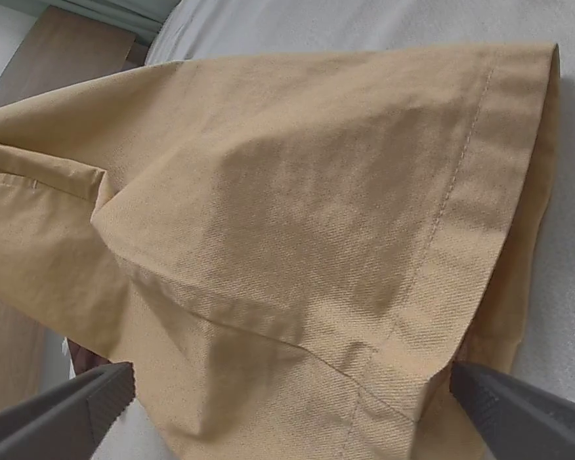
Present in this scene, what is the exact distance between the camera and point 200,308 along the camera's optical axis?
11.9 cm

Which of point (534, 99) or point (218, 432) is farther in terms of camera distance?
point (218, 432)

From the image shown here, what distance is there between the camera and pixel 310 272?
0.107m

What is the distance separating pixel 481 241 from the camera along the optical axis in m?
0.089

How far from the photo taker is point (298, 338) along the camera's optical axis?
4.31 inches

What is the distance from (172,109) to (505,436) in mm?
227

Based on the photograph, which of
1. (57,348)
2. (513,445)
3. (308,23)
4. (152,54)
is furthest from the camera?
(152,54)

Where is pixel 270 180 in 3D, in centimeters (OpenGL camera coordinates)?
(-0.6, 1.7, -11.4)

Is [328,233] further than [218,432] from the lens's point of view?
No

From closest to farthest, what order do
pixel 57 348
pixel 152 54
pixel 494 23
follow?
1. pixel 494 23
2. pixel 57 348
3. pixel 152 54

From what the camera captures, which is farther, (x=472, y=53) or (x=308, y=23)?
(x=308, y=23)

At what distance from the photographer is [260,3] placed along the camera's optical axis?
0.362 m

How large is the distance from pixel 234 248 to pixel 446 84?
9.0cm

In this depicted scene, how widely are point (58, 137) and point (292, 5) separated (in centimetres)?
24.2

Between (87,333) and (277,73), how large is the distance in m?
0.198

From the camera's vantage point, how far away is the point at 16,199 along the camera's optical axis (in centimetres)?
19.2

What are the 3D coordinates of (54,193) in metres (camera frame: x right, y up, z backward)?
(-0.157, 0.022, -0.202)

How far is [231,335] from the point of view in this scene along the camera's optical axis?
0.118 meters

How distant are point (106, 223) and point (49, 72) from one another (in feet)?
4.024

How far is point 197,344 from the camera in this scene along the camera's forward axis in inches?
5.01

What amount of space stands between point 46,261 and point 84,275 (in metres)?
0.026

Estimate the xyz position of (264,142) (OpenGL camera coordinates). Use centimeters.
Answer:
(-0.8, 3.0, -11.5)

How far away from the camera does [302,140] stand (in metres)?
0.111
